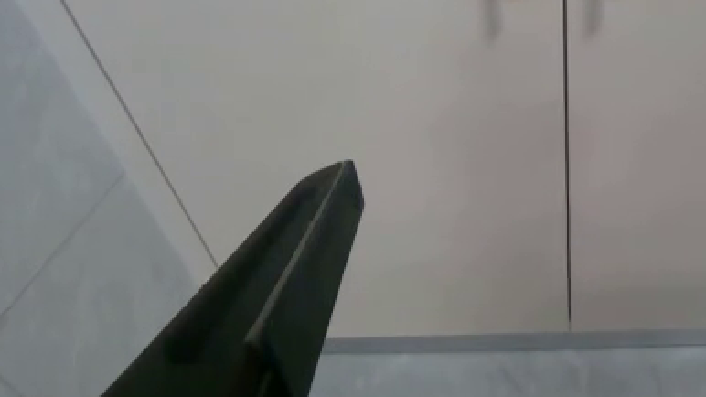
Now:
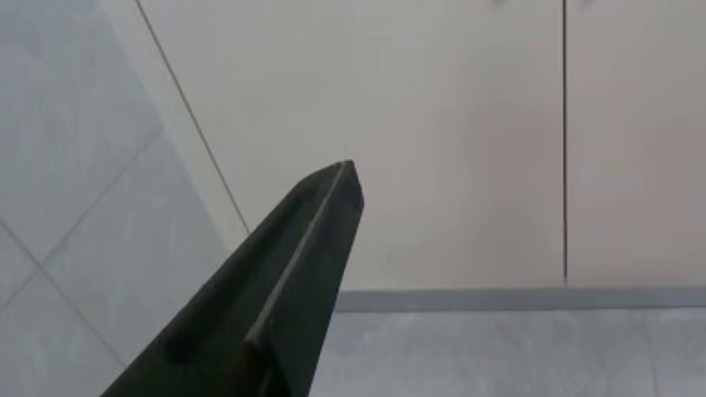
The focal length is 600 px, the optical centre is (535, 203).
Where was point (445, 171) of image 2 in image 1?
[437, 216]
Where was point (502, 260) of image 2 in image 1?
[501, 306]
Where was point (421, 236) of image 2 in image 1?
[413, 283]
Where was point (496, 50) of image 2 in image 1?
[490, 89]
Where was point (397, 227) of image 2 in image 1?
[387, 274]
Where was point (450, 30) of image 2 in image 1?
[438, 68]
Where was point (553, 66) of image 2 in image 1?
[553, 106]
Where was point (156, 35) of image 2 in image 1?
[110, 79]
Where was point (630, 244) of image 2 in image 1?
[640, 287]
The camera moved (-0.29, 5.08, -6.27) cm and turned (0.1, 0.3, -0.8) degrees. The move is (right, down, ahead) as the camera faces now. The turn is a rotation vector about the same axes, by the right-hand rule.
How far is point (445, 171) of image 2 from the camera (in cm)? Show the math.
Same point in image 1: (437, 216)
Lens distortion: small
Without the rotation = (437, 216) rotated by (-0.1, -0.3, 0.8) degrees = (434, 216)
Shift in y = 216 - 171 = 45 px
Pixels from centre = 216 - 203 = 13 px
Depth = (focal length · move down - pixels from centre · move ahead) / shift = (600 · 5.08 - 13 · (-6.27)) / 45 = (3048 - (-81.51)) / 45 = 3129.51 / 45 = 69.5 cm
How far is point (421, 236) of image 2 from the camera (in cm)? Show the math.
Same point in image 1: (413, 283)
Lens distortion: small
Without the rotation = (413, 283) rotated by (-0.1, -0.3, 0.8) degrees = (409, 282)
Shift in y = 282 - 236 = 46 px
Pixels from centre = 282 - 203 = 79 px
Depth = (focal length · move down - pixels from centre · move ahead) / shift = (600 · 5.08 - 79 · (-6.27)) / 46 = (3048 - (-495.33)) / 46 = 3543.33 / 46 = 77.0 cm
